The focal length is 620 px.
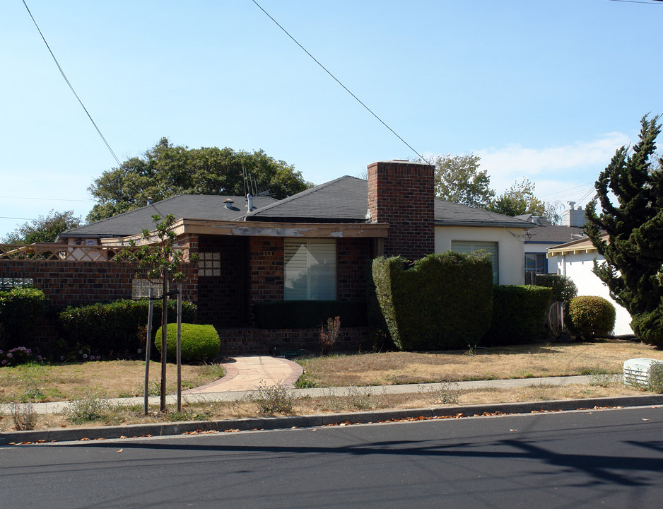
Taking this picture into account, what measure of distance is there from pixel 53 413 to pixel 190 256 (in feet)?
21.7

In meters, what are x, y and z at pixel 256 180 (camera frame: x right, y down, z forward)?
(-4.70, -4.66, 38.88)

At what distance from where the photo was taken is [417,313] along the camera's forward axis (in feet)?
47.4

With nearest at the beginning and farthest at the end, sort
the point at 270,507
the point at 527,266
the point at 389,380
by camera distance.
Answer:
the point at 270,507, the point at 389,380, the point at 527,266

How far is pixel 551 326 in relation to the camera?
17.4 metres

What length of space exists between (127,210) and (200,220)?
25.1 metres

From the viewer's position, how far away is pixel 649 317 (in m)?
15.2

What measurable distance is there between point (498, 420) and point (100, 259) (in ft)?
32.6

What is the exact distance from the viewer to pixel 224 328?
15.3 m

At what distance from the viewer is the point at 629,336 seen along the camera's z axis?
59.2 ft

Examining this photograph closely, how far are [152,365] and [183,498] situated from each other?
293 inches

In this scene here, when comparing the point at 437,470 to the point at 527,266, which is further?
the point at 527,266

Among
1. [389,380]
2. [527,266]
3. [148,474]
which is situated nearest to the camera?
[148,474]

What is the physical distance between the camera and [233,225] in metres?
14.6

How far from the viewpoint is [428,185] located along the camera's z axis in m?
16.6

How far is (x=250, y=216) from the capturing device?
15953 mm

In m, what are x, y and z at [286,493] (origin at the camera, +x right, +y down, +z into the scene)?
(-0.38, 2.02, 5.23)

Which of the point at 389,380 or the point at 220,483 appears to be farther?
the point at 389,380

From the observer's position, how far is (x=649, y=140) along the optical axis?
49.9ft

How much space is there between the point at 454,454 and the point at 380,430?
143 cm

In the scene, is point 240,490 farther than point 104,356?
No

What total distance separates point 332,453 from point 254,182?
107 feet

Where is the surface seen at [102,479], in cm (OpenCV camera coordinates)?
(-211, 207, 567)
